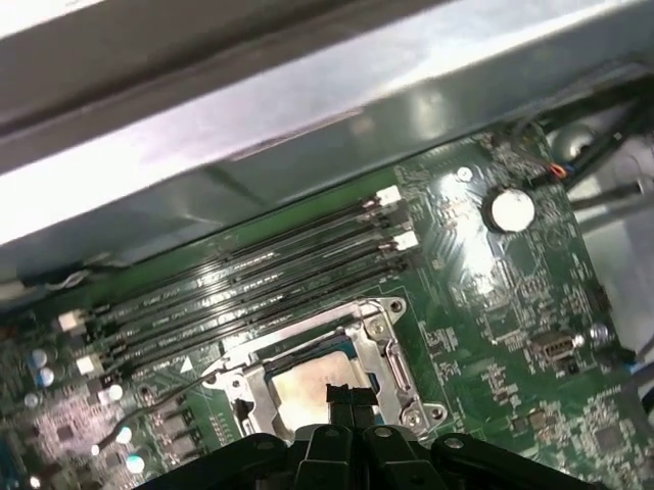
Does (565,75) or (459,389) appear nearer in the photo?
(565,75)

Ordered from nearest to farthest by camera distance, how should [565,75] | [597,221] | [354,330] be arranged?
1. [565,75]
2. [354,330]
3. [597,221]

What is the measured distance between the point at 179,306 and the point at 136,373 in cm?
3.9

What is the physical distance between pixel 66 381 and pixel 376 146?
0.182 meters

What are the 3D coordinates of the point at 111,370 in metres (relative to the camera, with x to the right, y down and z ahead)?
(-0.098, 0.055, 0.182)

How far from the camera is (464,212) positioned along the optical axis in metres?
0.194

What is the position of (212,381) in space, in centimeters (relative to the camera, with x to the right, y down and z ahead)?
(-5.5, 6.3, 19.3)

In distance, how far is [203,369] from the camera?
0.635ft

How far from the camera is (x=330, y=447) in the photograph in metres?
0.102

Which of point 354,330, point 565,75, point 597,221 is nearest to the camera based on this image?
point 565,75

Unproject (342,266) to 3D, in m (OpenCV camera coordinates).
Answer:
(0.008, 0.008, 0.192)

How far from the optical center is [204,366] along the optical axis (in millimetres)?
194

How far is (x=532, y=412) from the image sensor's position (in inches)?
7.75

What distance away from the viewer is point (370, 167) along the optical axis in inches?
7.28

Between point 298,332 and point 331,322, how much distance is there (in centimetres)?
1.6

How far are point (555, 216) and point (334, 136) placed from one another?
146 millimetres

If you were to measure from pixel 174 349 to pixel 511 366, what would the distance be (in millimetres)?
164

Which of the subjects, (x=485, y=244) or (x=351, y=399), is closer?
(x=351, y=399)

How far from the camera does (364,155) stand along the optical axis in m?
0.148

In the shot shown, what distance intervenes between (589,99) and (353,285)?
158 millimetres

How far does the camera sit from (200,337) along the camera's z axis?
19.3 cm

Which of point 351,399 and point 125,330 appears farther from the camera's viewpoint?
point 125,330

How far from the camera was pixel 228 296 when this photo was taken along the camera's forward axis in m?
0.192
